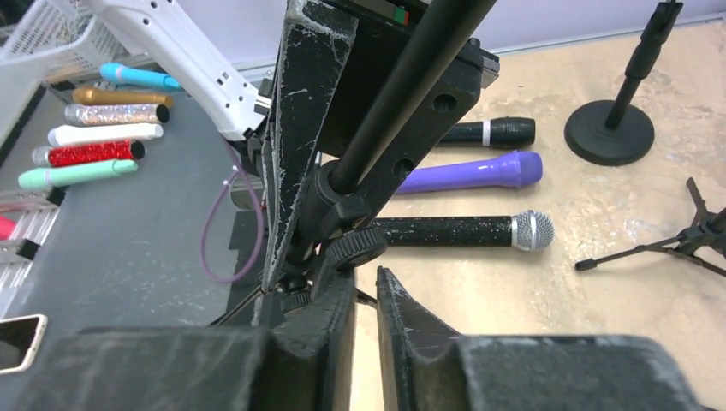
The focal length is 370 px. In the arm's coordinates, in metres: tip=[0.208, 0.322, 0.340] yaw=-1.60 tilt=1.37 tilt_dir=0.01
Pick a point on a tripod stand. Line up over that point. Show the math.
Tripod stand: pixel (704, 235)
Where the gripper would land: (365, 276)
Error right in the picture ~ 0.291 m
Error up in the picture ~ 0.114 m
Picture right, in the arm's axes = (cos(yaw), sin(yaw)) = (cos(-1.60), sin(-1.60)) = (-0.029, -1.000)
Picture up, in the arm's axes = (-sin(yaw), cos(yaw)) = (1.000, -0.029)
Move = error right * picture right + error up * picture up = 0.291 * (-0.029, -1.000) + 0.114 * (1.000, -0.029) = (0.106, -0.294) m
Goal = tip + move = (0.208, 0.322) + (0.106, -0.294) = (0.314, 0.028) m
Length of the move = sqrt(0.106**2 + (-0.294)**2) = 0.313 m
Lined up to begin with (within 0.02 m)? 0.313 >= 0.02, so no
